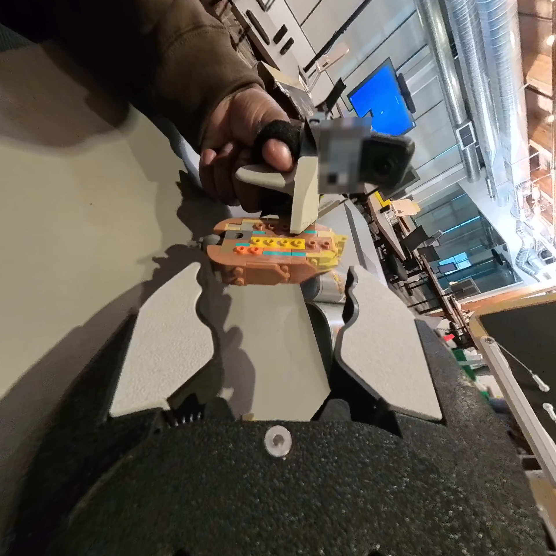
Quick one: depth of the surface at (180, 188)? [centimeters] 22.6 cm
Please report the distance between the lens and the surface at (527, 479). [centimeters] 110.7 cm
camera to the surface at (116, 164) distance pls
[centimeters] 18.5 cm
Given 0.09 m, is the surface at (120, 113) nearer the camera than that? no
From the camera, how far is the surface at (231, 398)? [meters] 0.176 m
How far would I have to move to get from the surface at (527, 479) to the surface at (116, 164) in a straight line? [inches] 75.4 in
